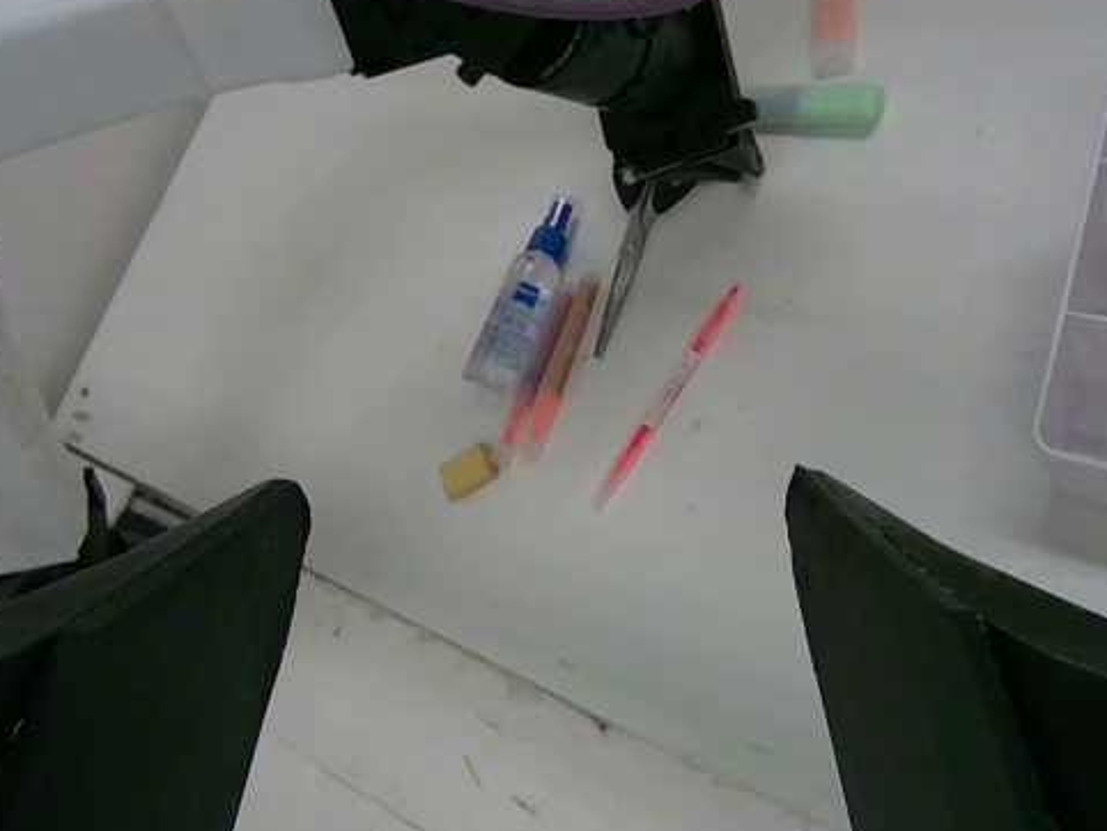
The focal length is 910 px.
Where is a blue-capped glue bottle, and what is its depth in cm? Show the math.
Position in the image: (533, 278)
Endpoints: (486, 388), (569, 199)
Span in pixels = sqrt((569 - 486)^2 + (388 - 199)^2) = 206 px
Physical span: about 13.0 cm
Depth = focal length * physical span / span in pixels = 910 * 13.0 / 206 = 57.4 cm
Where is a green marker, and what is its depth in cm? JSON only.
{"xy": [825, 106], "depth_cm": 50.2}
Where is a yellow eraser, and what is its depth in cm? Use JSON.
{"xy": [471, 467], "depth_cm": 55.0}
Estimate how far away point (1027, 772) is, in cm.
7.0
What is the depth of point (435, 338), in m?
0.614
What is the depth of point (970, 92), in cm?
47.8
